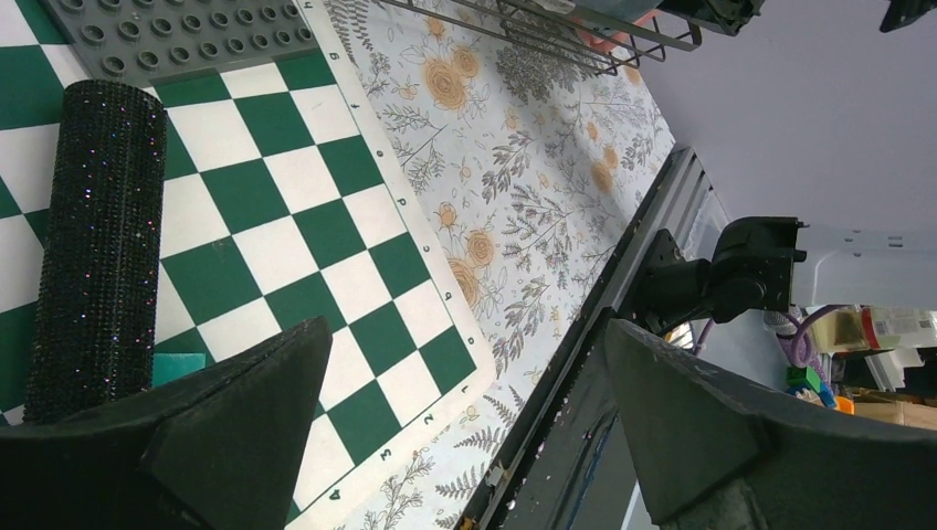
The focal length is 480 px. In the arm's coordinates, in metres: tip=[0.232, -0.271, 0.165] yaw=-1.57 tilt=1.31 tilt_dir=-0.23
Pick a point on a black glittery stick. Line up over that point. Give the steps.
Black glittery stick: at (99, 243)
Where the gripper would land: (286, 376)
Error right in the image ~ -0.094 m
Error up in the image ~ 0.040 m
Image right, in the arm's axes = (cos(yaw), sin(yaw)) = (cos(-1.57), sin(-1.57)) = (0.001, -1.000)
Image up, in the arm's axes = (-sin(yaw), cos(yaw)) = (1.000, 0.001)
Move = error right * image right + error up * image up = -0.094 * (0.001, -1.000) + 0.040 * (1.000, 0.001) = (0.040, 0.094) m
New position = tip + move = (0.232, -0.271) + (0.040, 0.094) = (0.272, -0.177) m
Length of the move = sqrt(0.040**2 + 0.094**2) = 0.102 m
Already lined up (within 0.02 m)? 0.102 >= 0.02, so no
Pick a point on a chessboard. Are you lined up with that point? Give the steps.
Chessboard: at (464, 330)
Where the gripper would land: (286, 376)
Error right in the image ~ 0.125 m
Error up in the image ~ 0.044 m
Image right, in the arm's axes = (cos(yaw), sin(yaw)) = (cos(-1.57), sin(-1.57)) = (0.001, -1.000)
Image up, in the arm's axes = (-sin(yaw), cos(yaw)) = (1.000, 0.001)
Move = error right * image right + error up * image up = 0.125 * (0.001, -1.000) + 0.044 * (1.000, 0.001) = (0.044, -0.125) m
New position = tip + move = (0.232, -0.271) + (0.044, -0.125) = (0.276, -0.396) m
Length of the move = sqrt(0.044**2 + (-0.125)**2) = 0.133 m
Lined up (within 0.02 m)? 0.133 >= 0.02, so no
